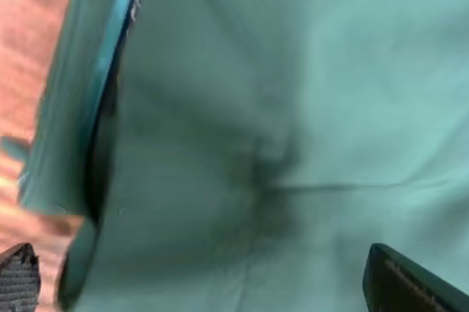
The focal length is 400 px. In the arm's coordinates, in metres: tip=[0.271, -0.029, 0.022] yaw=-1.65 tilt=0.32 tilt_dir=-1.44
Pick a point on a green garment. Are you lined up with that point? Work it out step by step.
Green garment: pixel (358, 109)
Spot straight below the gripper: (173, 201)
Gap right in the image ≈ 0.062 m
Gap up in the image ≈ 0.023 m
Image right, in the arm's axes = (cos(yaw), sin(yaw)) = (cos(-1.65), sin(-1.65)) = (-0.079, -0.997)
Image up, in the arm's axes = (-sin(yaw), cos(yaw)) = (0.997, -0.079)
Move = gap right × image right + gap up × image up = 0.062 × (-0.079, -0.997) + 0.023 × (0.997, -0.079) = (0.018, -0.064) m
New position = tip + move = (0.271, -0.029) + (0.018, -0.064) = (0.289, -0.093) m
Length of the move = √(0.018² + (-0.064)²) = 0.066 m
Lined up (within 0.02 m)? 0.066 ≥ 0.02, so no
